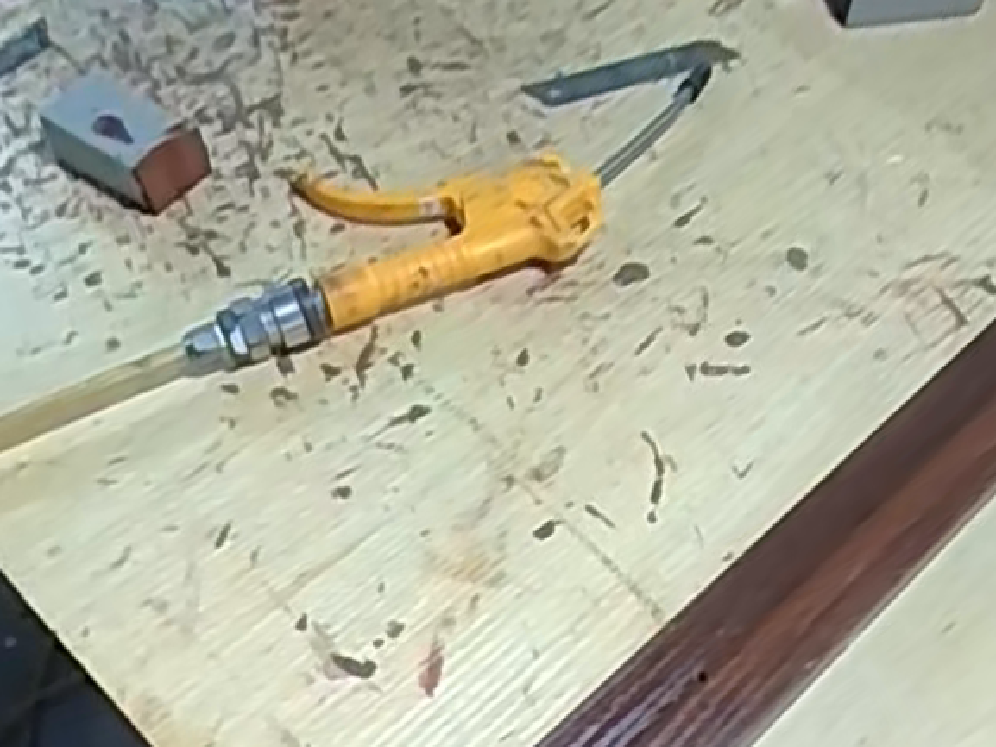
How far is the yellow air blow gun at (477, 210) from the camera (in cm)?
50.0
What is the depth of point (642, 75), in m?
0.565
